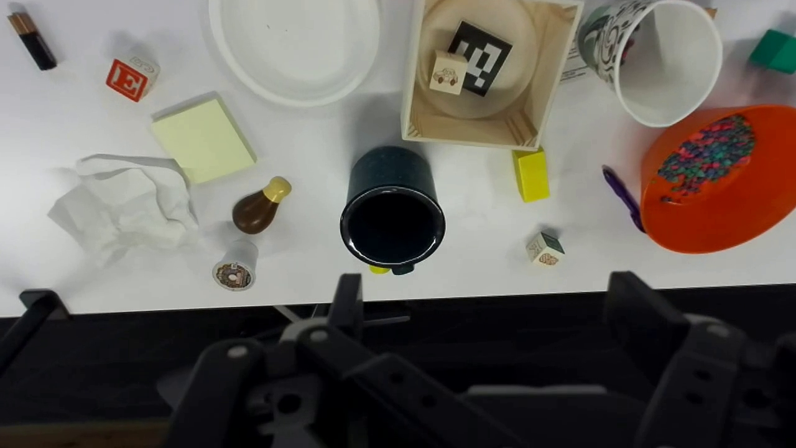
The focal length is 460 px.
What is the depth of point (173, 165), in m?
0.496
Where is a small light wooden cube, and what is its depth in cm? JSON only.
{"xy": [448, 72], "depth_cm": 41.6}
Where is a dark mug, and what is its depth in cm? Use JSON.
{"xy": [392, 212], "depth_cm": 50.1}
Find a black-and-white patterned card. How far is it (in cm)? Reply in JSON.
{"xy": [484, 59], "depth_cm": 43.5}
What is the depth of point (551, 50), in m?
0.403
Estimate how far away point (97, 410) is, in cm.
203.9
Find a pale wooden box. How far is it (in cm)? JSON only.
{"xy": [472, 132], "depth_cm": 45.2}
